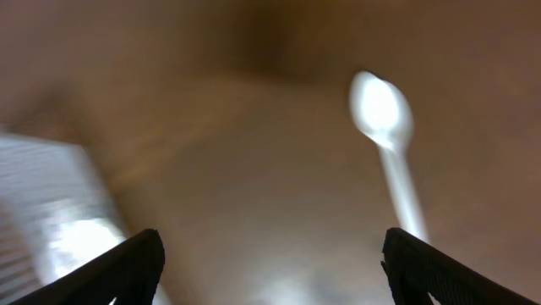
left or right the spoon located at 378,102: Right
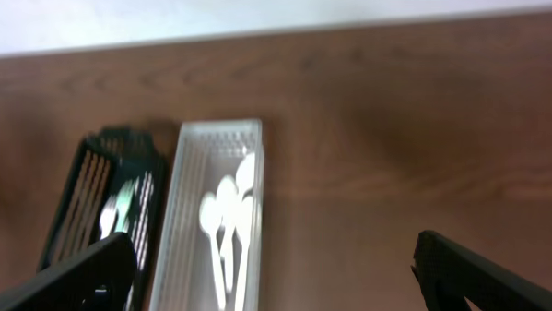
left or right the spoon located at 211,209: Left
